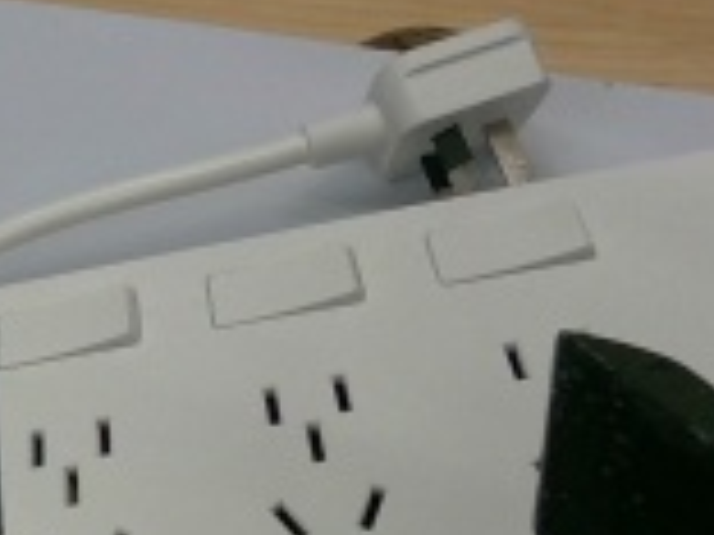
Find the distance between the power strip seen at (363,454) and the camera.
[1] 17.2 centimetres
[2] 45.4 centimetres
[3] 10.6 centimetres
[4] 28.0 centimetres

1

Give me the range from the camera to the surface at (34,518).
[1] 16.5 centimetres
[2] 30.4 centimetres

1

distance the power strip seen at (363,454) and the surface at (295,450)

1.2 centimetres

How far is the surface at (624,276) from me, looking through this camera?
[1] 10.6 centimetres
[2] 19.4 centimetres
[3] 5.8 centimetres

2

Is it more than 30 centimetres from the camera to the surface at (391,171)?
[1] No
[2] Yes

1

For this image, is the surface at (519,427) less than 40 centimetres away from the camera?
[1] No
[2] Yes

2

